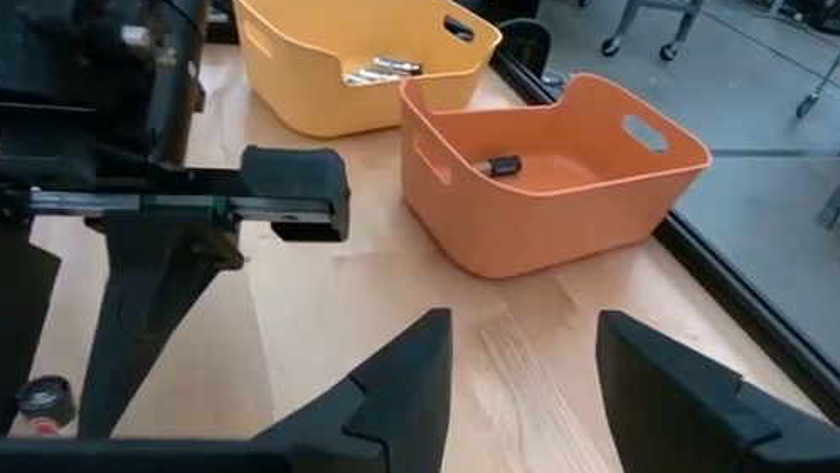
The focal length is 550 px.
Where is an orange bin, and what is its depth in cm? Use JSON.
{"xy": [549, 170], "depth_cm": 47.0}
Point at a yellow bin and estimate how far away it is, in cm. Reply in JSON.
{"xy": [356, 51], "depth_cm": 54.0}
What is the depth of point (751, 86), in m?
3.896
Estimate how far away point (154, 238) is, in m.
0.175
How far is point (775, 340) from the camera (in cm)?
35.4
